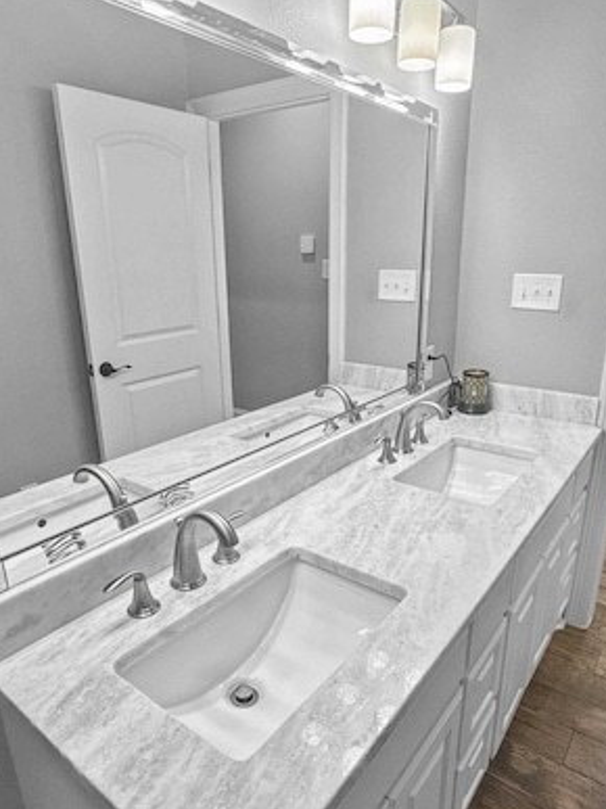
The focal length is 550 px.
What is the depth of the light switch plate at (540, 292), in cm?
192.7
